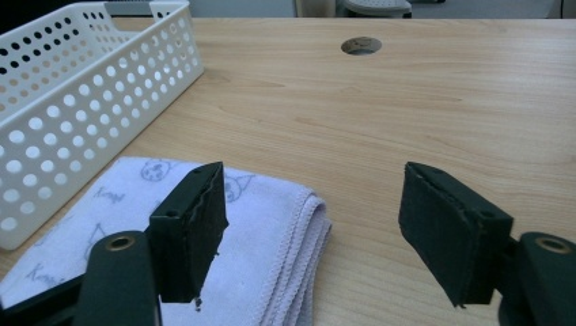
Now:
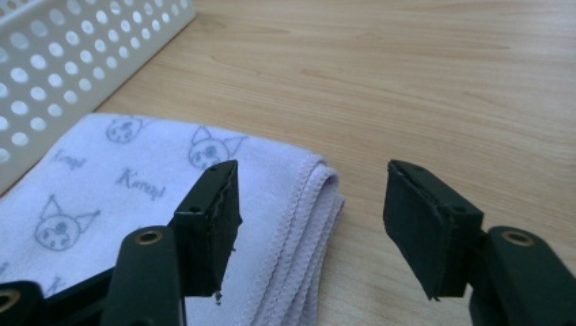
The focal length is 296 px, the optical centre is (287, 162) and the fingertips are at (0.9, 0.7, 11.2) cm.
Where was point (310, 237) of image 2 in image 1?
[305, 251]
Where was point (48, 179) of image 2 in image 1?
[94, 211]
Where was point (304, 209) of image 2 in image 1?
[300, 230]
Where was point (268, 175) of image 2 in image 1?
[272, 205]
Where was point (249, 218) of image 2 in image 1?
[258, 237]
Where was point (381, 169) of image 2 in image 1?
[361, 199]
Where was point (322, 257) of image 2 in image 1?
[315, 267]
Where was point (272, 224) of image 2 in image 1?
[276, 242]
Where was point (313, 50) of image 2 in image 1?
[304, 102]
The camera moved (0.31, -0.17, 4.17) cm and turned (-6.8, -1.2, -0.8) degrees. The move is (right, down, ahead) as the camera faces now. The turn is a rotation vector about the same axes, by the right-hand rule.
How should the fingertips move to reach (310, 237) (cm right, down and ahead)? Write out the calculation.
In image 1: (305, 251)
Lens distortion: small
Corrected for the turn = (305, 251) rotated by (6.8, 1.2, 0.8) degrees = (310, 214)
Shift in y = 214 - 237 = -23 px
Pixels from centre = 214 - 162 = 52 px
Depth = (focal length · move down - pixels from centre · move ahead) / shift = (296 · (-0.17) - 52 · 4.17) / (-23) = (-50.32 - 216.84) / (-23) = -267.16 / (-23) = 11.6 cm
Right of the camera = (x - centre x) · depth / focal length = (310 - 287) · 11.6 / 296 = 0.9 cm
Down from the camera = (y - centre y) · depth / focal length = (237 - 162) · 11.6 / 296 = 2.9 cm
Offset = (right, down, depth) - fingertips = (0.9, 2.9, 11.6) - (0.9, 0.7, 11.2) = (0.0, 2.2, 0.4) cm
Between the fingers? no
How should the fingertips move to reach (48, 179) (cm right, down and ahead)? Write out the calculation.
In image 1: (94, 211)
Lens distortion: small
Corrected for the turn = (94, 211) rotated by (6.8, 1.2, 0.8) degrees = (105, 172)
Shift in x = 105 - 48 = 57 px
Pixels from centre = 105 - 287 = -182 px
Depth = (focal length · move right - pixels from centre · move ahead) / shift = (296 · 0.31 - (-182) · 4.17) / 57 = (91.76 - (-758.94)) / 57 = 850.7 / 57 = 14.9 cm
Right of the camera ≈ -12.2 cm
Down from the camera ≈ 0.9 cm
Offset = (right, down, depth) - fingertips = (-12.2, 0.9, 14.9) - (0.9, 0.7, 11.2) = (-13.1, 0.2, 3.7) cm
Between the fingers? no
